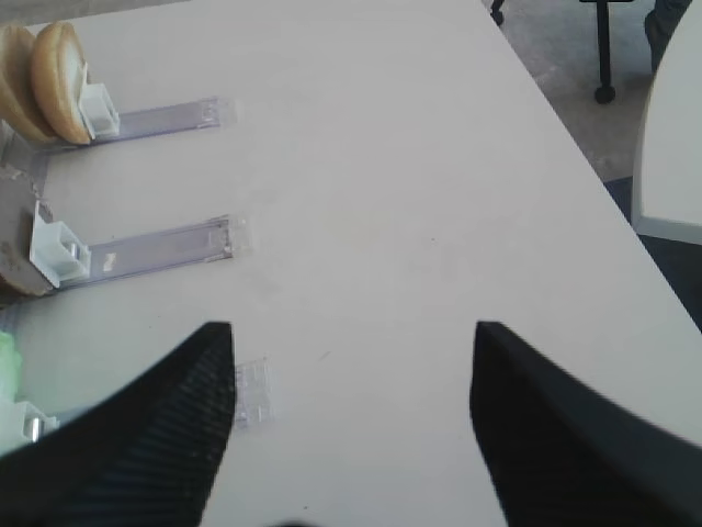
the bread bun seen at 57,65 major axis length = 3 in
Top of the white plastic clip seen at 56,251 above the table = 2 in
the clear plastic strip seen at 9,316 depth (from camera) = 14 in
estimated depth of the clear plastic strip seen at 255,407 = 13 in
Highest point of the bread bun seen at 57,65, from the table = 4 in
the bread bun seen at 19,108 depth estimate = 16 in
